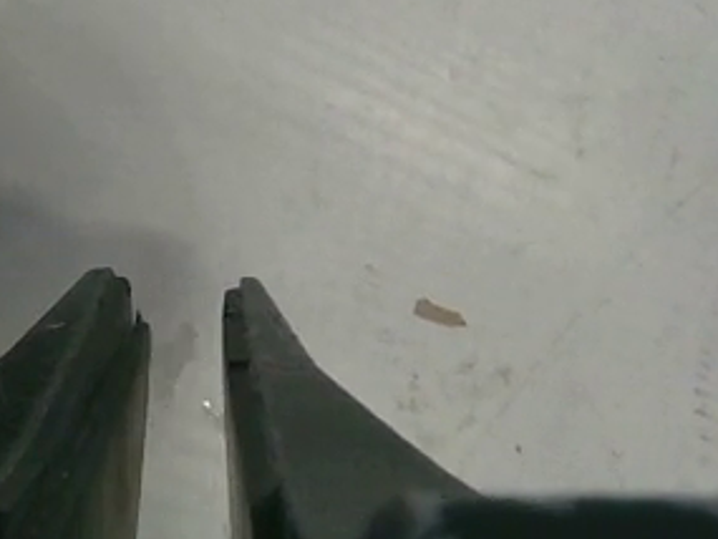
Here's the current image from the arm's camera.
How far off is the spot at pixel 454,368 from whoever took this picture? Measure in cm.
20.9
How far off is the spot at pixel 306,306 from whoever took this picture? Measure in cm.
18.6
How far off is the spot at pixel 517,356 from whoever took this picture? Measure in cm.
21.6
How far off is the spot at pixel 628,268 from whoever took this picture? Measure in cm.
22.6
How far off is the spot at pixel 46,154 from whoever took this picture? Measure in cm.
15.4
